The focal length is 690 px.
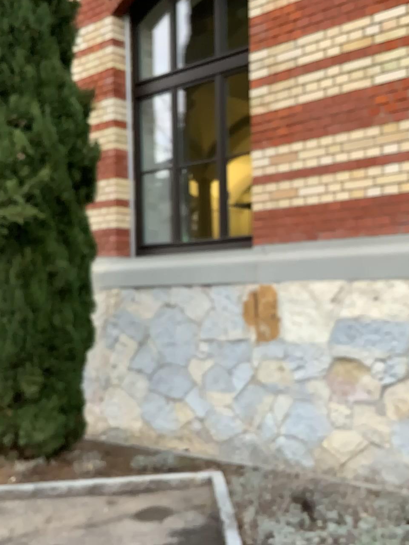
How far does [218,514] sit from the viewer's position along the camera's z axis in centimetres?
431

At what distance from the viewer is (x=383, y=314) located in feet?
15.5

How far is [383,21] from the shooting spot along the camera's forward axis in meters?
4.90

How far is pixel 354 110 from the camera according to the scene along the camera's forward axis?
5.03 metres

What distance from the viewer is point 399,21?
4813mm

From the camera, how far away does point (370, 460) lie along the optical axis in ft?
15.6

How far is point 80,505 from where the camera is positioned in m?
4.76
